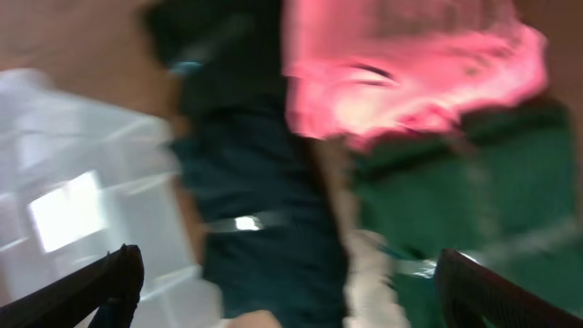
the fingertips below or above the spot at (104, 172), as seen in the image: Below.
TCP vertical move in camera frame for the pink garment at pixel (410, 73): Up.
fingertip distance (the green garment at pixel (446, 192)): 5.7 inches.
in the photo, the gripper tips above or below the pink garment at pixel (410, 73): Below.
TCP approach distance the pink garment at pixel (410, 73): 5.4 inches.
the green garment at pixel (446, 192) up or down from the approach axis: Down.
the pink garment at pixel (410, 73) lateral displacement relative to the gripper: Right by 3.2 inches.
